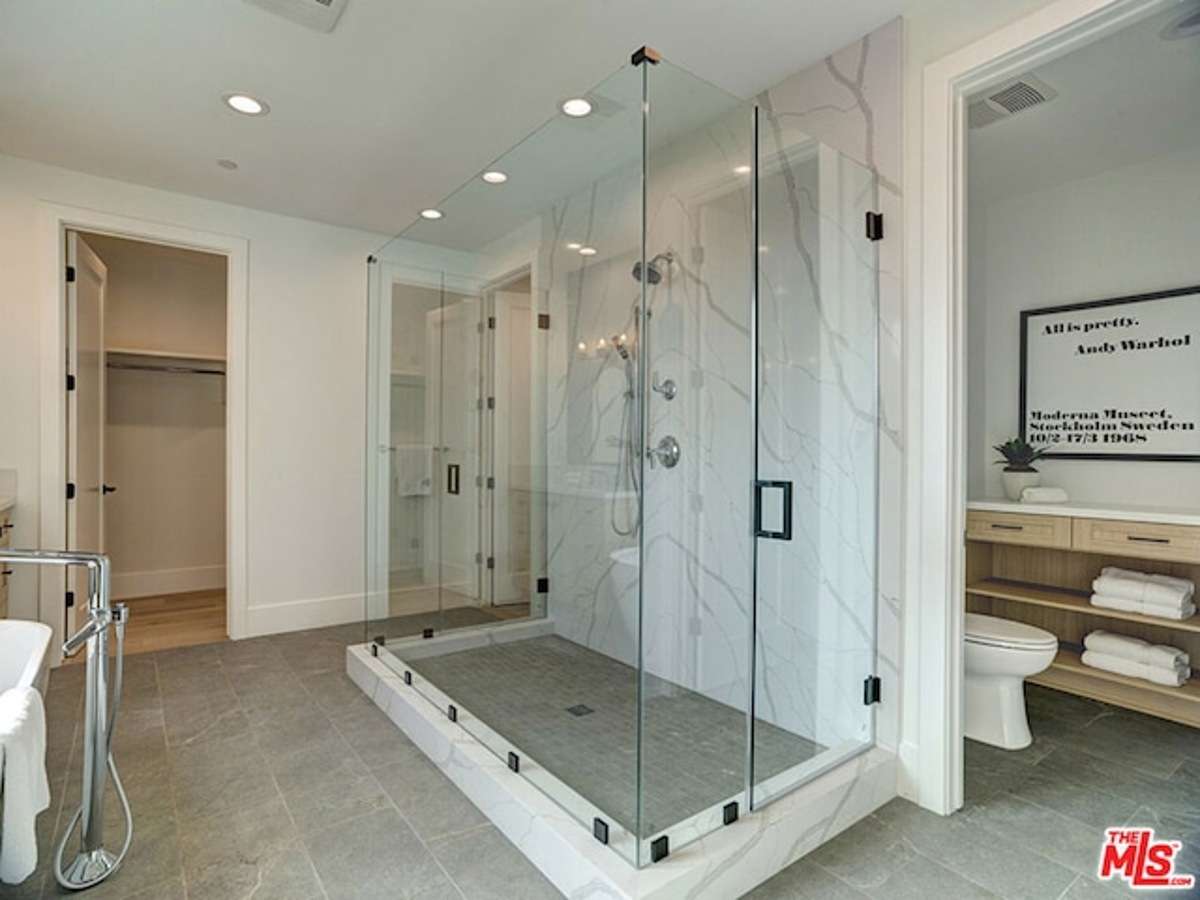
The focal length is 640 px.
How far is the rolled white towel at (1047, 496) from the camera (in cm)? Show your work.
Edges: (1021, 495), (1068, 495)
Physical span ~ 23.2 cm
Apparent span = 1068 - 1021 = 47 px
Distance = focal length * physical span / apparent span = 640 * 23.2 / 47 = 315.9 cm
